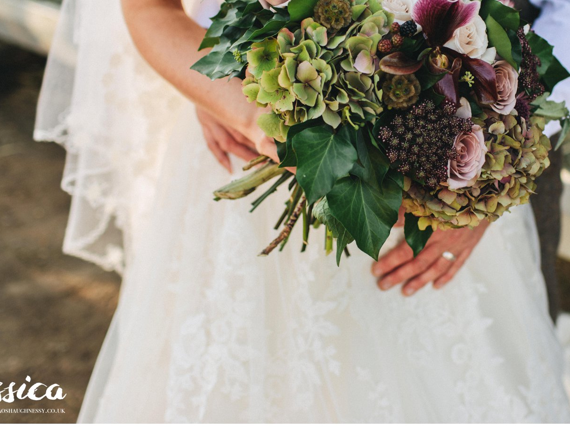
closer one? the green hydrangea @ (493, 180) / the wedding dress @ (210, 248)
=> green hydrangea
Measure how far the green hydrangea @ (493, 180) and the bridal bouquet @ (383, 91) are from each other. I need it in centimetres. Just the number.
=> 15.1
